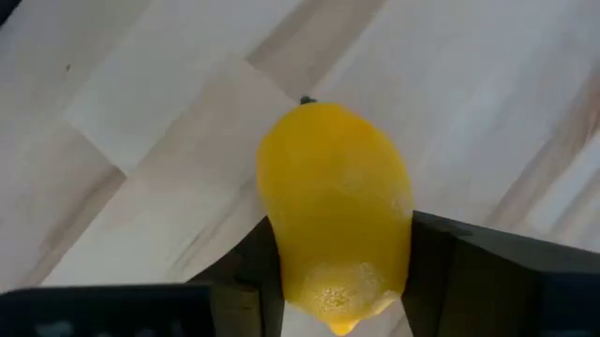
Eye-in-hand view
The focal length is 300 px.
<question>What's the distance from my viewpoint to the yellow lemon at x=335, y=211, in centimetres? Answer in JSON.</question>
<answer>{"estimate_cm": 8}</answer>
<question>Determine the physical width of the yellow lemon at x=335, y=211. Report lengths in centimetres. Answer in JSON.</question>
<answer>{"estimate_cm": 4}</answer>
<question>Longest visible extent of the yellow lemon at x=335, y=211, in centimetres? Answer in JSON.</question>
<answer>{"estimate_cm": 6}</answer>
